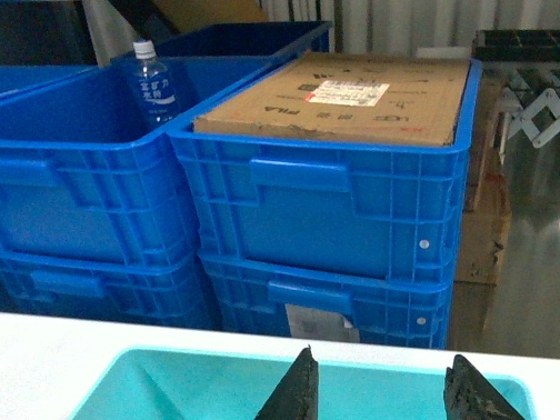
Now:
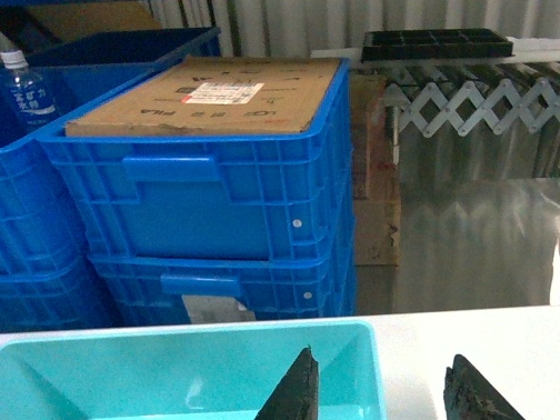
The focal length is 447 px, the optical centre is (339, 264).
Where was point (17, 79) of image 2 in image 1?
[145, 69]
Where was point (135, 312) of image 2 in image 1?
[235, 314]
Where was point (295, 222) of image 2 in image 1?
[422, 243]
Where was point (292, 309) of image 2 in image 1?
[402, 333]
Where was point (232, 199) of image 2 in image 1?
[357, 211]
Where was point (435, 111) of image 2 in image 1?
[549, 120]
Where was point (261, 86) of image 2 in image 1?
[387, 87]
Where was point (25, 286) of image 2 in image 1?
[137, 277]
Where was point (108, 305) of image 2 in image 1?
[210, 303]
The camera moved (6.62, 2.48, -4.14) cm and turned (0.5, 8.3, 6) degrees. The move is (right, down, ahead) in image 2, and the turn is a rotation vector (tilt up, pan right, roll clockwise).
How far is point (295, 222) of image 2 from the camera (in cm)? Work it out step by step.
Match in image 1: (422, 243)
Lens distortion: small
With the camera's turn undone = (422, 243) rotated by (-0.5, -8.3, -6) degrees = (354, 242)
Disparity in x = 354 − 295 = 59 px
Pixels from centre = 354 − 339 = 15 px
Depth = (focal length × move right − pixels from centre × move ahead) / disparity = (447 × 6.62 − 15 × (-4.14)) / 59 = (2959.14 − (-62.1)) / 59 = 3021.24 / 59 = 51.2 cm
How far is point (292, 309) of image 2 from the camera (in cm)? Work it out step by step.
Match in image 1: (402, 333)
Lens distortion: small
With the camera's turn undone = (402, 333) rotated by (-0.5, -8.3, -6) degrees = (344, 333)
Disparity in x = 344 − 292 = 52 px
Pixels from centre = 344 − 339 = 5 px
Depth = (focal length × move right − pixels from centre × move ahead) / disparity = (447 × 6.62 − 5 × (-4.14)) / 52 = (2959.14 − (-20.7)) / 52 = 2979.84 / 52 = 57.3 cm
